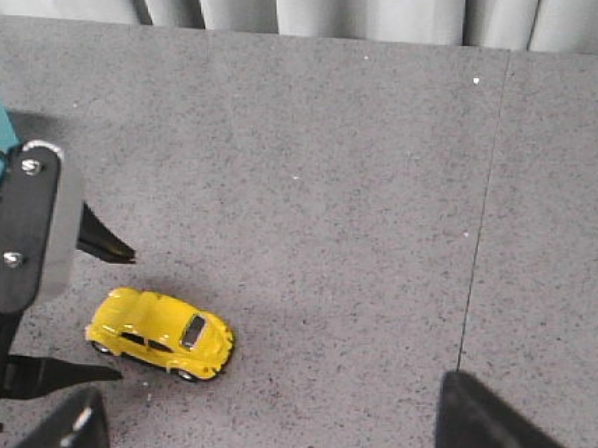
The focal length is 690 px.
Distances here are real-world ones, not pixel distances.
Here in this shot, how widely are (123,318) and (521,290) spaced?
278 mm

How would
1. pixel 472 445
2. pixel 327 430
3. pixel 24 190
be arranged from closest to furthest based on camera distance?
pixel 472 445 < pixel 24 190 < pixel 327 430

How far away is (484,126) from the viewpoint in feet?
1.973

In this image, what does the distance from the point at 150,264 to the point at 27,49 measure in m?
0.354

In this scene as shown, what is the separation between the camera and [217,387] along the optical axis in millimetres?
463

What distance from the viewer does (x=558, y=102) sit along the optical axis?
61.0cm

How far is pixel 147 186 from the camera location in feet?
1.952

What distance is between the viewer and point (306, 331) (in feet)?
1.592

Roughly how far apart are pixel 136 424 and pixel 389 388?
0.169 meters

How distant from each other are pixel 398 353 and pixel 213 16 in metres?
0.439

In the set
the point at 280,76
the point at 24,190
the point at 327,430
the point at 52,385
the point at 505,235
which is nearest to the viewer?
the point at 24,190

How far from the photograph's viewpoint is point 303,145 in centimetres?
60.9

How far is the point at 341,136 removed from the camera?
0.612 m

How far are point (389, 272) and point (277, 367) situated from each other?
0.111m

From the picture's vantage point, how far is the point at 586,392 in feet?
1.437

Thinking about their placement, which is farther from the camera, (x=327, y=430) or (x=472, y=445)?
(x=327, y=430)

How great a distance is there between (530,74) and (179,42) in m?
0.350

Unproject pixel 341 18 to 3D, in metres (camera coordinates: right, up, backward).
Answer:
(0.043, 0.209, -0.714)

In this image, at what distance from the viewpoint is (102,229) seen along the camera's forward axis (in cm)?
41.7

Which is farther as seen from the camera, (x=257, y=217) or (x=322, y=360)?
(x=257, y=217)

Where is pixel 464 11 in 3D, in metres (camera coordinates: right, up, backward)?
(0.155, 0.199, -0.666)

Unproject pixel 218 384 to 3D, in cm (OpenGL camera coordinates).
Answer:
(-5.5, -11.0, -46.5)

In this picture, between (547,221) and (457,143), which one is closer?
(547,221)
